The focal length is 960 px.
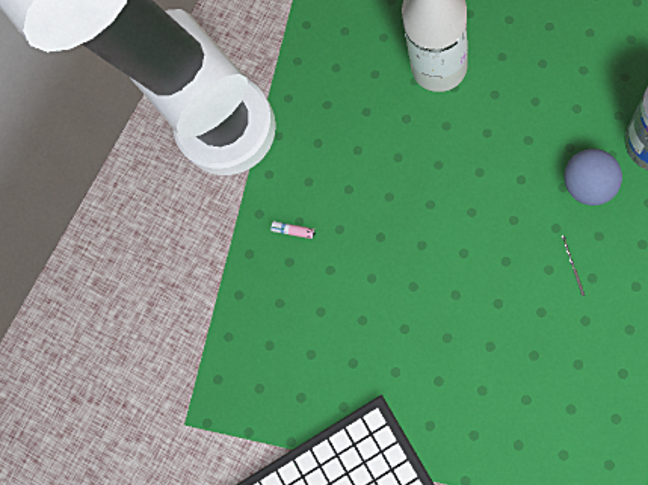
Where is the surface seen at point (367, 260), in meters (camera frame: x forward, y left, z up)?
(0.981, -0.045, -0.018)

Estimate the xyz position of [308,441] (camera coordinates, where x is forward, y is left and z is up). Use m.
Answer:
(0.940, 0.014, -0.191)

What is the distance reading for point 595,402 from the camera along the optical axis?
920 mm

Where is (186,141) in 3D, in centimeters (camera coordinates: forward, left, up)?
(99.8, 14.1, 10.5)

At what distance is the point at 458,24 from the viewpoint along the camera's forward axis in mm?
866

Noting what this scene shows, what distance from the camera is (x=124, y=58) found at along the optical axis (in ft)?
2.42

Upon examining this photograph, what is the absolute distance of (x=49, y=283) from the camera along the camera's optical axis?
1.03 metres

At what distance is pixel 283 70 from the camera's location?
1036mm

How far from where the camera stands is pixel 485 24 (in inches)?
39.84

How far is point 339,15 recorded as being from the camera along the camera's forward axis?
103.9 cm

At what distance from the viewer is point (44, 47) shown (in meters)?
0.63

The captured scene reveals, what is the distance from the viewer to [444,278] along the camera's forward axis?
3.167 feet
